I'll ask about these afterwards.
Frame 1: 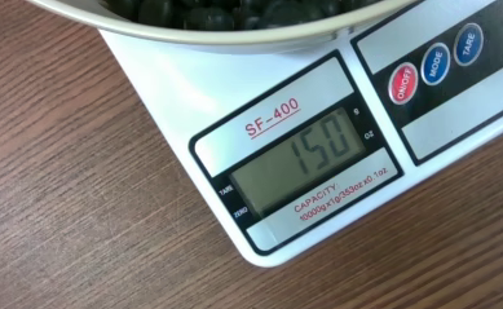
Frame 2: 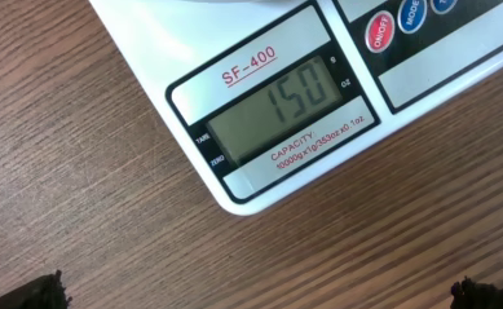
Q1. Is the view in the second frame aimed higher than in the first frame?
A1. no

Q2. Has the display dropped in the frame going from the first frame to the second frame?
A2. no

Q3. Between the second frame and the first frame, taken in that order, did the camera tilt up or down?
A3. up

